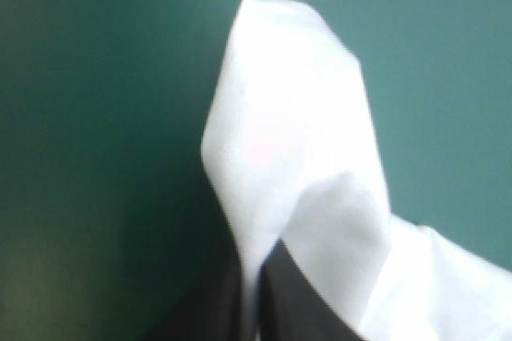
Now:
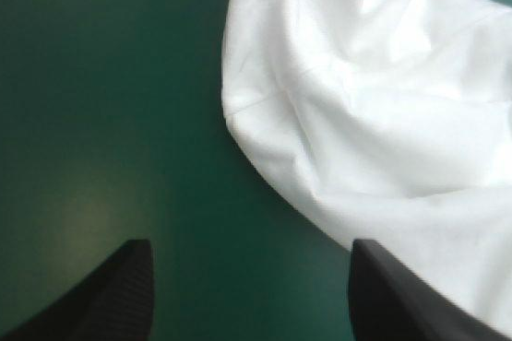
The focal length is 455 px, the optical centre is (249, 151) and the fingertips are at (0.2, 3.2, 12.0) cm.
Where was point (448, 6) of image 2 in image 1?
[464, 290]
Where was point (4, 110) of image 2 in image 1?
out of view
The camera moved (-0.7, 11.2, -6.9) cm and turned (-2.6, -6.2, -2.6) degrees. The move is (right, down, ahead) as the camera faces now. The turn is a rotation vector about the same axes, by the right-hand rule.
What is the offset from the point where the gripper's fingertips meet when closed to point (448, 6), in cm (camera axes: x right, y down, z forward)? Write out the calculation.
Match in image 1: (464, 290)
Lens distortion: small
With the camera's turn undone = (464, 290) rotated by (2.6, 6.2, 2.6) degrees = (518, 286)
Parallax in y = 286 - 6 = 280 px
Pixels from centre = 286 - 151 = 135 px
Depth = (focal length * move down - pixels from centre * move ahead) / parallax = (455 * 11.2 - 135 * (-6.9)) / 280 = (5096 - (-931.5)) / 280 = 6027.5 / 280 = 21.5 cm
Right of the camera = (x - centre x) * depth / focal length = (448 - 249) * 21.5 / 455 = 9.4 cm
Down from the camera = (y - centre y) * depth / focal length = (6 - 151) * 21.5 / 455 = -6.9 cm
From the fingertips = (right, down, depth) - fingertips = (9.4, -6.9, 21.5) - (0.2, 3.2, 12.0) = (9.2, -10.1, 9.5) cm
Would the fingertips close on that exact spot? no
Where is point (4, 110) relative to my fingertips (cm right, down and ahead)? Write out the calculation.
Match in image 1: out of view, so can't triangulate
Estimated depth ~ 24.2 cm
Right of the camera = (x - centre x) * depth / focal length = (4 - 249) * 24.2 / 455 = -13.0 cm
Down from the camera = (y - centre y) * depth / focal length = (110 - 151) * 24.2 / 455 = -2.2 cm
From the fingertips = (right, down, depth) - fingertips = (-13.0, -2.2, 24.2) - (0.2, 3.2, 12.0) = (-13.2, -5.4, 12.2) cm
Would the fingertips close on that exact spot? no
